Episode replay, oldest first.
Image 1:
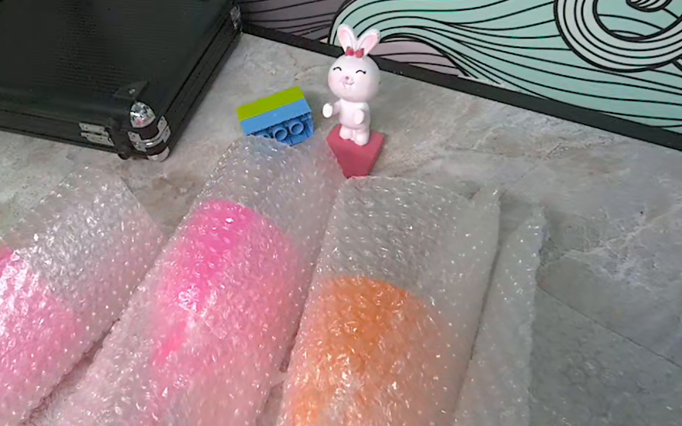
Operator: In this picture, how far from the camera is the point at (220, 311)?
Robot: 31.8 centimetres.
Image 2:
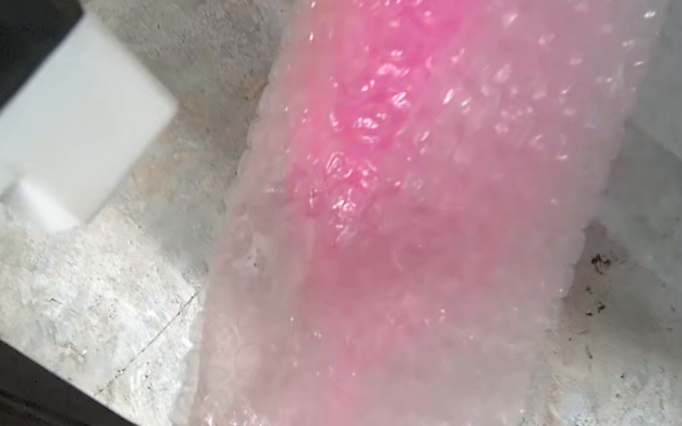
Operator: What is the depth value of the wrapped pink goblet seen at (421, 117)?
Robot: 13.7 centimetres.
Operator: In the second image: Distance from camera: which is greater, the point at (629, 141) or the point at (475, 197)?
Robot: The point at (629, 141).
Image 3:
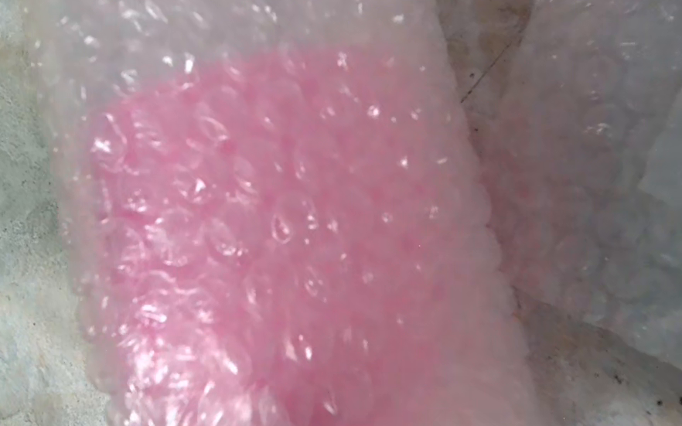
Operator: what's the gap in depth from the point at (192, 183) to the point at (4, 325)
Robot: 19.1 centimetres.
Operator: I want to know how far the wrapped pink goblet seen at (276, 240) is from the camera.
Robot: 9.7 centimetres.
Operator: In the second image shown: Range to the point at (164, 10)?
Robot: 24.9 centimetres.
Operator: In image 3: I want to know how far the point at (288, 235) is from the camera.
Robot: 9.8 centimetres.
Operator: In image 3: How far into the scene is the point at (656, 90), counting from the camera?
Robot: 12.9 centimetres.
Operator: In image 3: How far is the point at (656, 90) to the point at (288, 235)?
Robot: 9.0 centimetres.
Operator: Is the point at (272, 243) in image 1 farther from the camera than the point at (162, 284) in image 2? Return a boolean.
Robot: True
